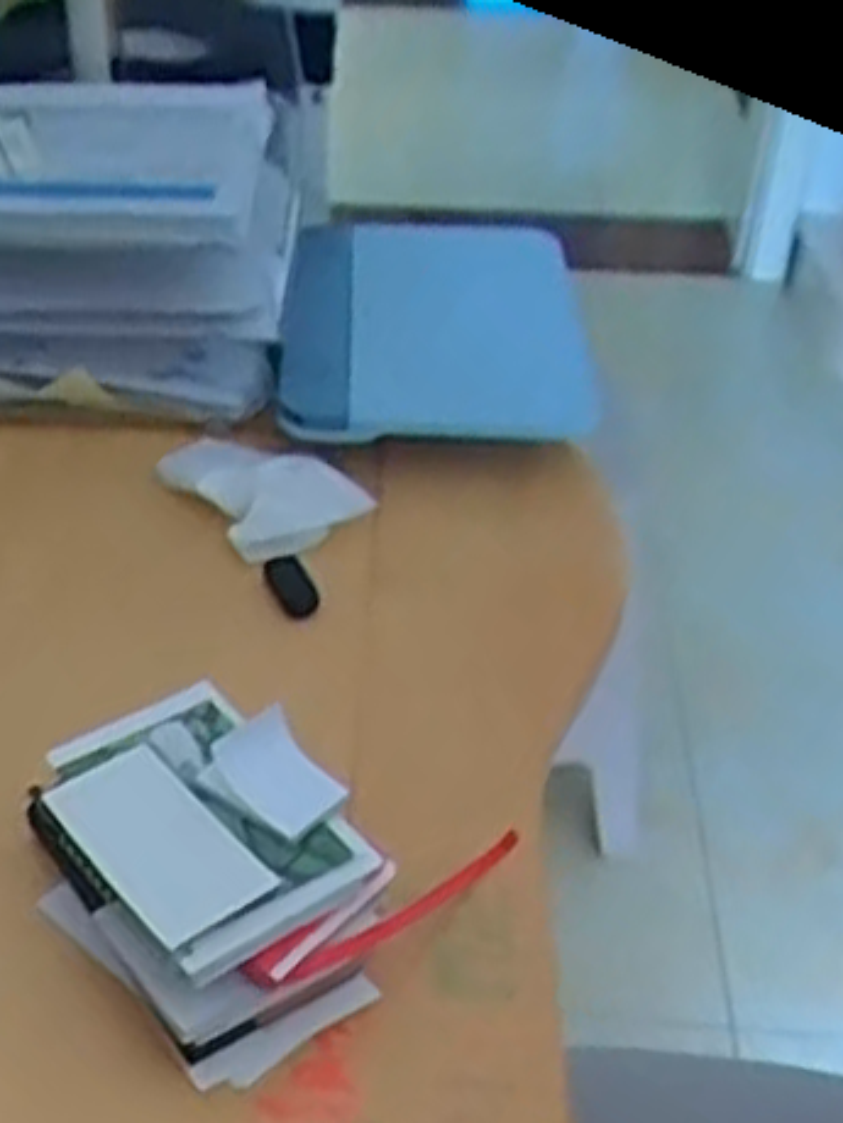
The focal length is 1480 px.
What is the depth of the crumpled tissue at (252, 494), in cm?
90.1
